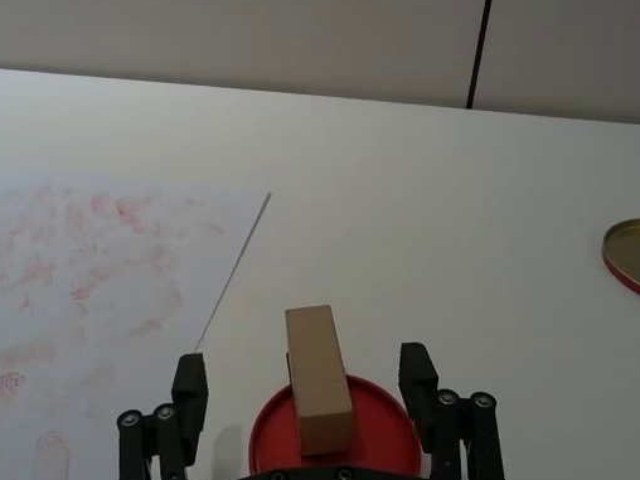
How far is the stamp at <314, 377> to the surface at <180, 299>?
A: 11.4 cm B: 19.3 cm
A
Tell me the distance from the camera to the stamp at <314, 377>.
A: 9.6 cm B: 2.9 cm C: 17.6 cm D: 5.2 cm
C
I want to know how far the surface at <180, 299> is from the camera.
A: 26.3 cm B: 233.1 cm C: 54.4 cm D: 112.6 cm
A
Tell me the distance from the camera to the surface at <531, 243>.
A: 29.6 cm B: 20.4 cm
A
